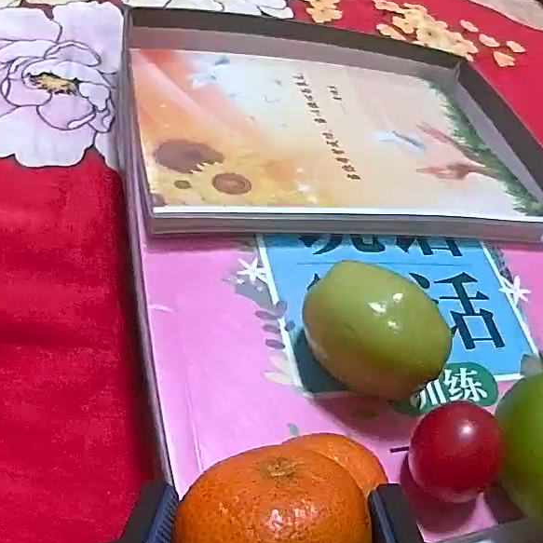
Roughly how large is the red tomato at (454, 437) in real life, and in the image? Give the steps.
Physical size ≈ 3.1 cm
Opposite edges: (454, 402), (454, 502)
Size in pixels = 502 - 402 = 100 px
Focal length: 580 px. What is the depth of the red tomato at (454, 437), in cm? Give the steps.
Depth = focal length × physical size / size in pixels = 580 × 3.1 / 100 = 18.0 cm
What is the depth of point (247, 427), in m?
0.18
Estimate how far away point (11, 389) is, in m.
0.17
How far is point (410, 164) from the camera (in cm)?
27.4
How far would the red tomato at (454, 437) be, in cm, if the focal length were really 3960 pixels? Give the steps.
Depth = focal length × physical size / size in pixels = 3960 × 3.1 / 100 = 122.8 cm
